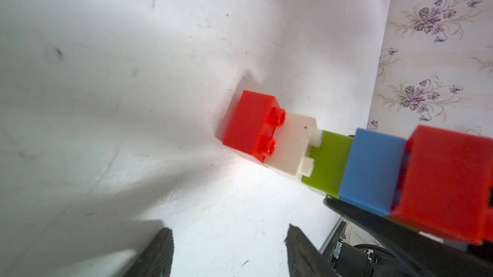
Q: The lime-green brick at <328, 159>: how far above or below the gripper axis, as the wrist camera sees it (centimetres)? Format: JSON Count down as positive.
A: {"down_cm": -2.5}
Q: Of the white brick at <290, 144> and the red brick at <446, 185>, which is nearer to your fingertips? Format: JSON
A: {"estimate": "white brick"}
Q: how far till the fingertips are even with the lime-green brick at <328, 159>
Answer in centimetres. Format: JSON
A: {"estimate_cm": 2.2}
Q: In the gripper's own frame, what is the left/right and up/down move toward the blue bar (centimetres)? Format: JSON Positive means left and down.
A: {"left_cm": -6.3, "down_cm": -3.0}
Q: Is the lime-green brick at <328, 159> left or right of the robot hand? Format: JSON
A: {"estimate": "right"}
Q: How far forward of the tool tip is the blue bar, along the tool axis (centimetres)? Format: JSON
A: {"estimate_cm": 0.8}
